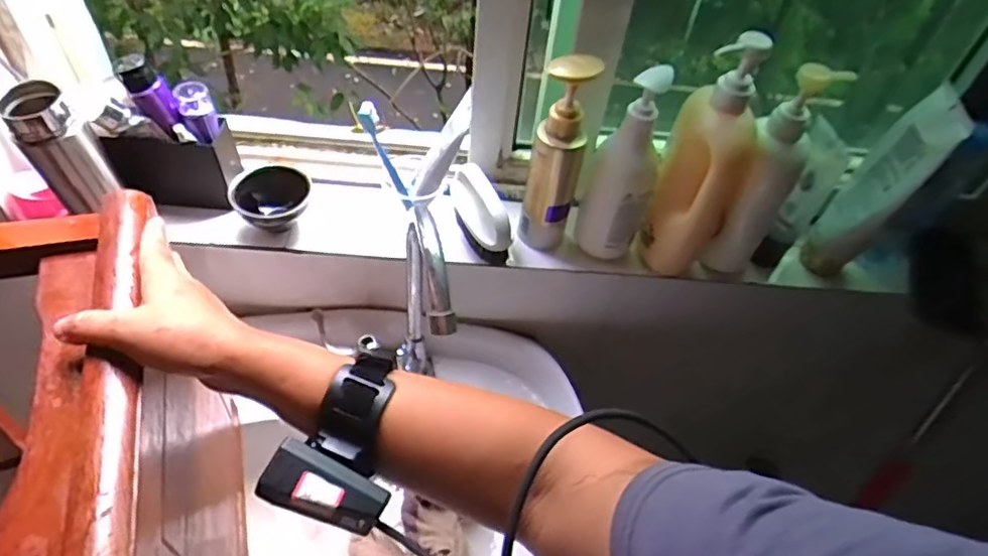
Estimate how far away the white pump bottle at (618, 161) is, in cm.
63.4
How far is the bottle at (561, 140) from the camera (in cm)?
64.0
